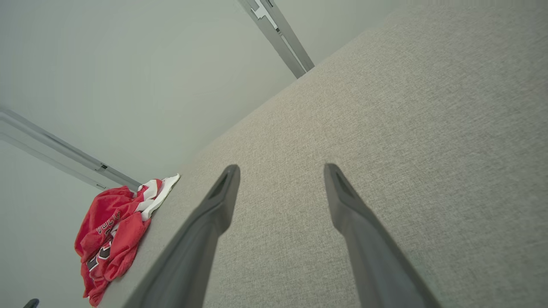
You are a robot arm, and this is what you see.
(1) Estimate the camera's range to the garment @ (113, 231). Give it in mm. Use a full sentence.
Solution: From the viewpoint of this photo, the garment @ (113, 231) is 458 millimeters away.
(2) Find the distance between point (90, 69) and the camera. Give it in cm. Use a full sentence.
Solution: Point (90, 69) is at a depth of 71.3 centimeters.
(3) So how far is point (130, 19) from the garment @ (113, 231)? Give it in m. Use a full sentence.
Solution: The direct distance between point (130, 19) and the garment @ (113, 231) works out to 0.604 meters.
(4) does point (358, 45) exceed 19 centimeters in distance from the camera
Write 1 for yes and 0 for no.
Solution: 1
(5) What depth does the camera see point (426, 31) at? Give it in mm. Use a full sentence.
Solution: Seen from the camera, point (426, 31) lies at a depth of 261 millimeters.
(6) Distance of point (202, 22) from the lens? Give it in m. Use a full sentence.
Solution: From where the picture was taken, point (202, 22) is about 0.625 meters away.
